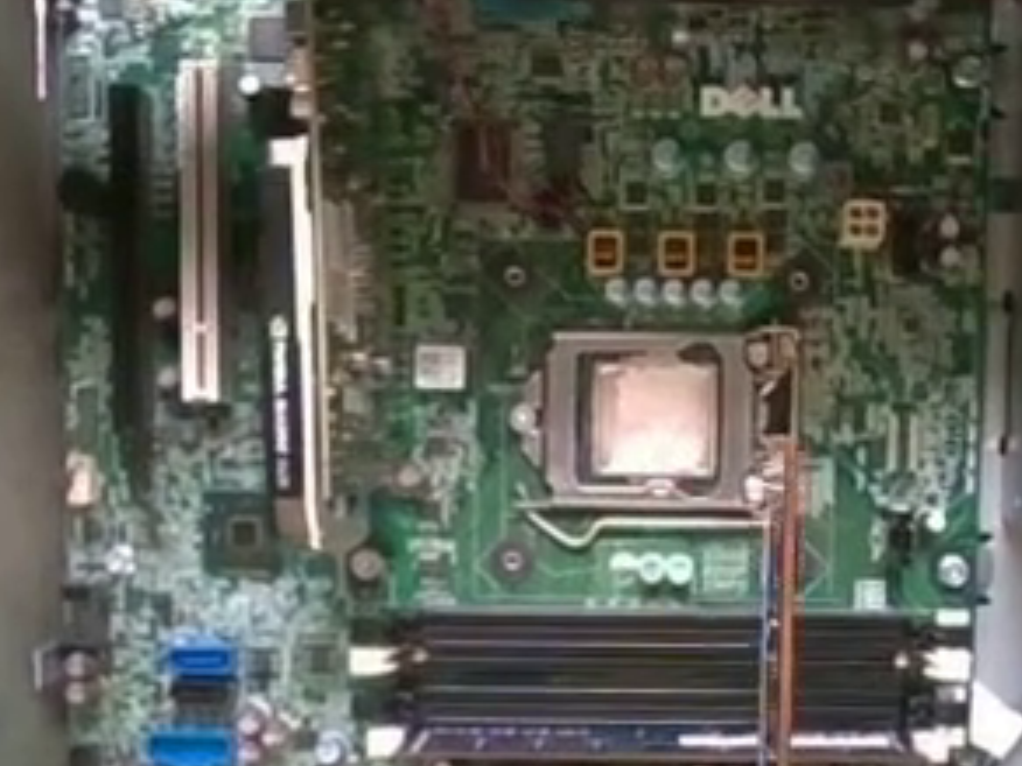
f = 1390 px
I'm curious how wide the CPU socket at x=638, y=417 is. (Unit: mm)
My estimate is 60 mm.
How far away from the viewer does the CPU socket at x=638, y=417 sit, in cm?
About 36.4 cm from the camera.
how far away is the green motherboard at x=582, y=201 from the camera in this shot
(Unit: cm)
It's about 36.4 cm away.
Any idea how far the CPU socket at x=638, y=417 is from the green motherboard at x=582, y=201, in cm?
It's about 5.9 cm.
